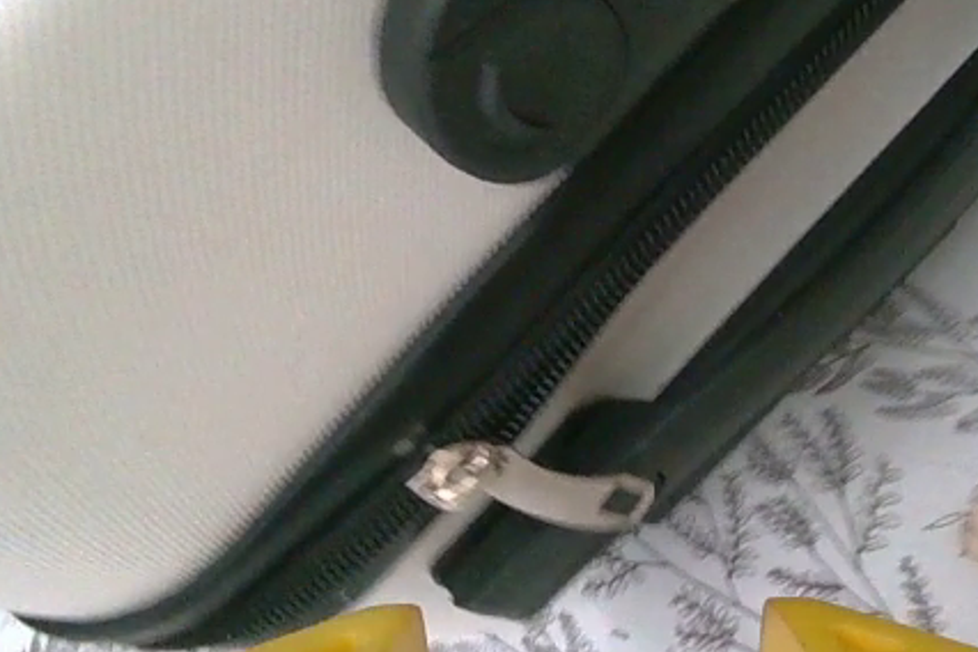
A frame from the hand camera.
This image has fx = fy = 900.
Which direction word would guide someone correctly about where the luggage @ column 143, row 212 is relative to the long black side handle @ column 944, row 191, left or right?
left
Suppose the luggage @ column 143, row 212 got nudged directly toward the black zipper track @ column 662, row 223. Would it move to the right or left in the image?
right
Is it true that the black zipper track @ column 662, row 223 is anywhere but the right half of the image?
no
